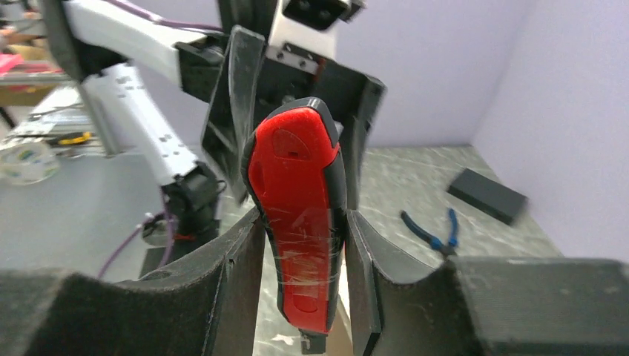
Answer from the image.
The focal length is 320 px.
Q1. What depth does the camera see pixel 346,106 at?
A. 20.1 cm B. 29.3 cm C. 42.6 cm
A1. B

Q2. Guess how far pixel 113,105 is from the lens.
A. 87.4 cm B. 49.3 cm
A2. B

Q3. Of the two, pixel 512,85 and pixel 266,108, which is closest to the camera?
A. pixel 512,85 B. pixel 266,108
A3. B

Q4. If I'm looking through this camera, how far away is pixel 429,228?
A. 69.6 cm B. 113.0 cm C. 183.5 cm D. 297.9 cm
A4. A

Q5. Is pixel 496,178 less than 200 cm away from where the picture was taken?
A. No B. Yes
A5. B

Q6. What distance separates pixel 321,48 from the camera?
A. 12.8 cm B. 57.5 cm C. 27.2 cm
A6. C

